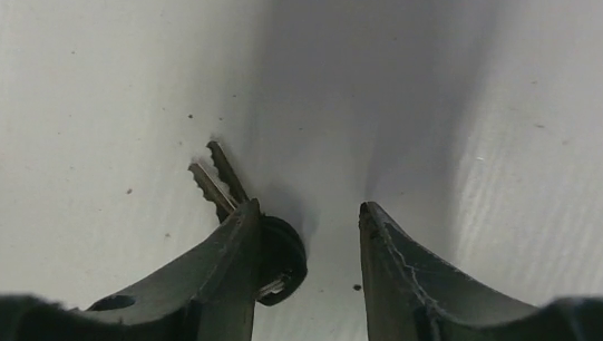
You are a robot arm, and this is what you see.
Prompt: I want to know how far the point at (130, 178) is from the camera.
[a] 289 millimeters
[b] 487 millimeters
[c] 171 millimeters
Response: c

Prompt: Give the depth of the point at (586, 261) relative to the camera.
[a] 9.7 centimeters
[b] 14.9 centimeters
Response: b

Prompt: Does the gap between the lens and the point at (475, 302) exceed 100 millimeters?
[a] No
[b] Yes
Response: a

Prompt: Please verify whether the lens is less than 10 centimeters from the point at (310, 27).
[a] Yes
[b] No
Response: b

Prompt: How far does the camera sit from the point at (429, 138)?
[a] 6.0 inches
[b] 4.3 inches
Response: a

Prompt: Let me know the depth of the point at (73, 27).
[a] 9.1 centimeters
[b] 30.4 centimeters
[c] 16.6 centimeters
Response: c

